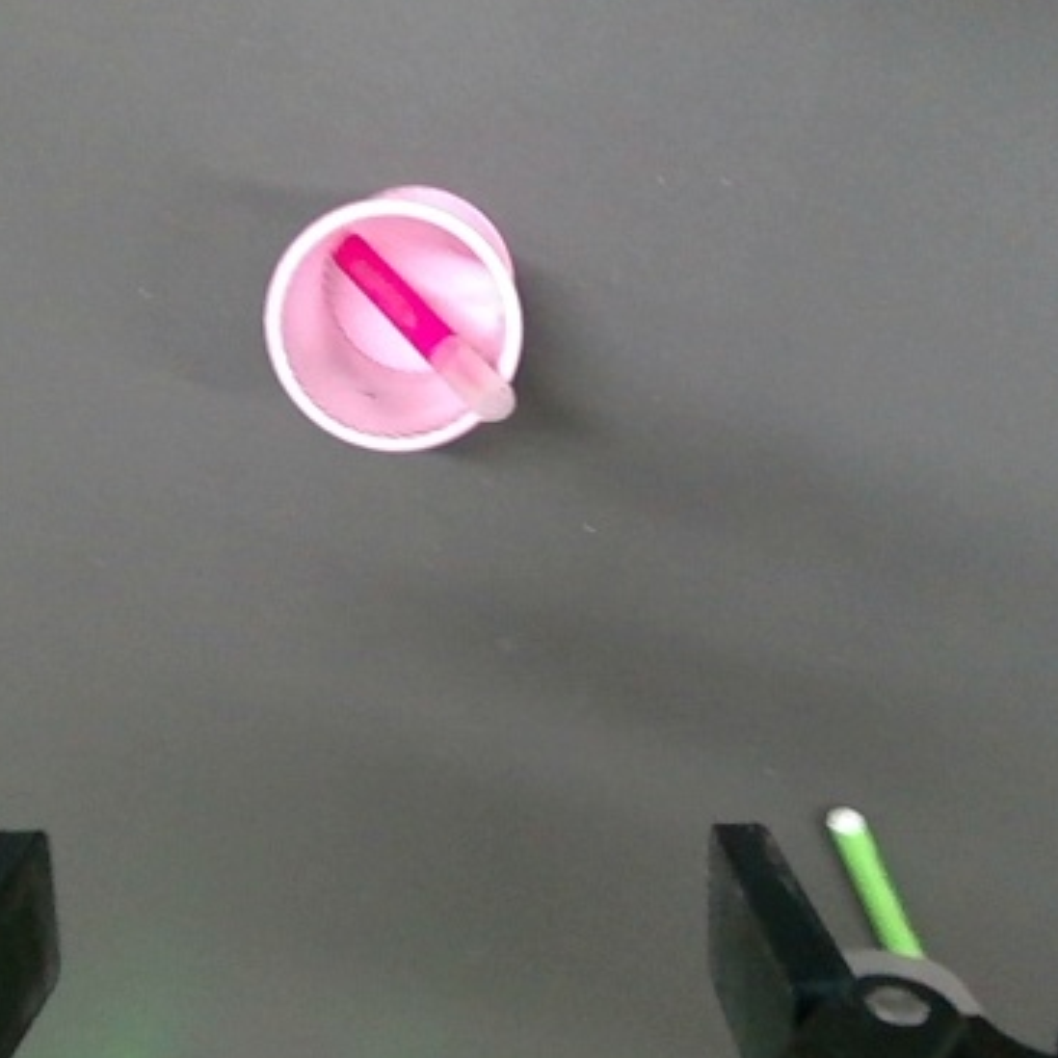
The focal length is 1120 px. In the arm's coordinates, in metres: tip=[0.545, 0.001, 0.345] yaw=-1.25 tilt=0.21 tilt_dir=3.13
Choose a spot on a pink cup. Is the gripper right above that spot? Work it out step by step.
Pink cup: pixel (348, 365)
Where the gripper would land: (487, 393)
Error right in the picture ≈ -0.056 m
Error up in the picture ≈ 0.020 m
Picture right, in the arm's axes = (cos(yaw), sin(yaw)) = (cos(-1.25), sin(-1.25)) = (0.315, -0.949)
Picture up, in the arm's axes = (-sin(yaw), cos(yaw)) = (0.949, 0.315)
Move = error right × picture right + error up × picture up = -0.056 × (0.315, -0.949) + 0.020 × (0.949, 0.315) = (0.001, 0.059) m
Target = tip + move = (0.545, 0.001) + (0.001, 0.059) = (0.546, 0.060) m
Length of the move = √(0.001² + 0.059²) = 0.059 m
Lined up (within 0.02 m)? 0.059 ≥ 0.02, so no
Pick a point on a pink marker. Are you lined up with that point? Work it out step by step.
Pink marker: pixel (452, 357)
Where the gripper would land: (487, 393)
Error right in the picture ≈ -0.010 m
Error up in the picture ≈ 0.026 m
Picture right, in the arm's axes = (cos(yaw), sin(yaw)) = (cos(-1.25), sin(-1.25)) = (0.315, -0.949)
Picture up, in the arm's axes = (-sin(yaw), cos(yaw)) = (0.949, 0.315)
Move = error right × picture right + error up × picture up = -0.010 × (0.315, -0.949) + 0.026 × (0.949, 0.315) = (0.022, 0.018) m
Target = tip + move = (0.545, 0.001) + (0.022, 0.018) = (0.567, 0.019) m
Length of the move = √(0.022² + 0.018²) = 0.028 m
Lined up (within 0.02 m)? 0.028 ≥ 0.02, so no
